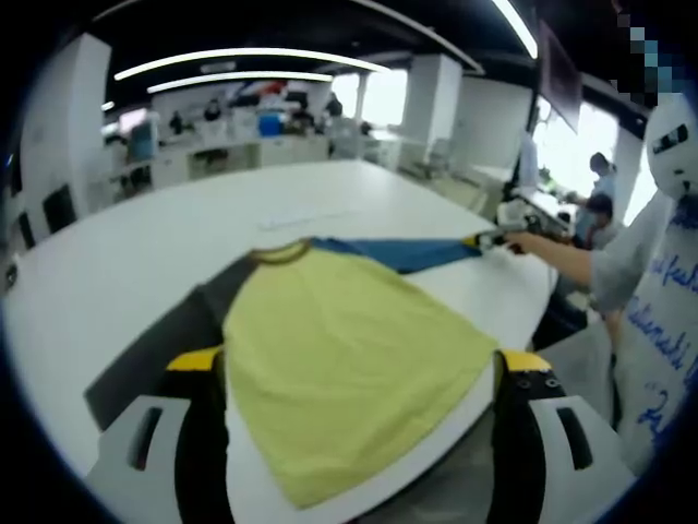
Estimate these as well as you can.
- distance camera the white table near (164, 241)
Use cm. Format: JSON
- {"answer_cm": 44.4}
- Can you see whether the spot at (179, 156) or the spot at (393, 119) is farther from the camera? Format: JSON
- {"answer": "spot at (393, 119)"}
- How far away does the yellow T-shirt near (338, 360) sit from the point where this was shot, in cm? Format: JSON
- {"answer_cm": 28.5}
